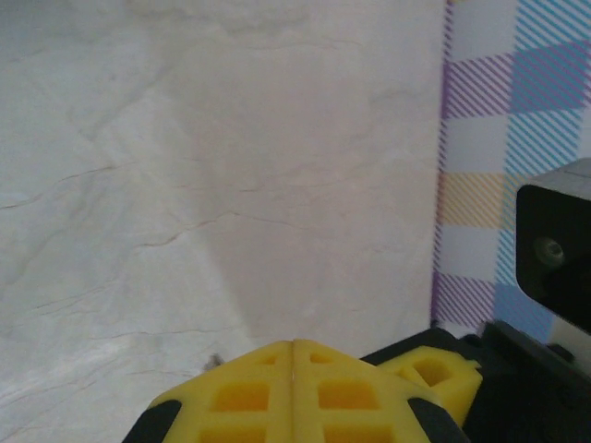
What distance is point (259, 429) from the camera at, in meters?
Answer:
Estimated at 0.06 meters.
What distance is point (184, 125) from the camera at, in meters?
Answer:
Estimated at 0.22 meters.
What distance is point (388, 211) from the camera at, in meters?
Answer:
Estimated at 0.43 meters.
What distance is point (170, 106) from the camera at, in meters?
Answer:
Estimated at 0.21 meters.
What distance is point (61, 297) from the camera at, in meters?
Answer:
Estimated at 0.18 meters.
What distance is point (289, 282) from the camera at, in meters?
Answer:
Estimated at 0.31 meters.
